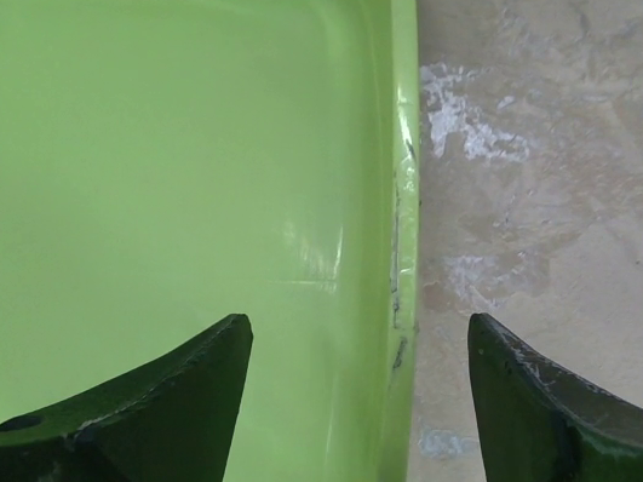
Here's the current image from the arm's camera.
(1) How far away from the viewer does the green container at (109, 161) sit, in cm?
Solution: ~26.1 cm.
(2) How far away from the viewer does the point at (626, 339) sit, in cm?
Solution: ~21.3 cm.
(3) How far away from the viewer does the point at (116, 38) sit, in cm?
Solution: ~26.9 cm.
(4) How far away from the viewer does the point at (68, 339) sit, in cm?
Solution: ~25.1 cm.
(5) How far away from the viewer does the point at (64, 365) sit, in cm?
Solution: ~25.0 cm.
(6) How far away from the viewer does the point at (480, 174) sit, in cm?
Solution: ~23.4 cm.
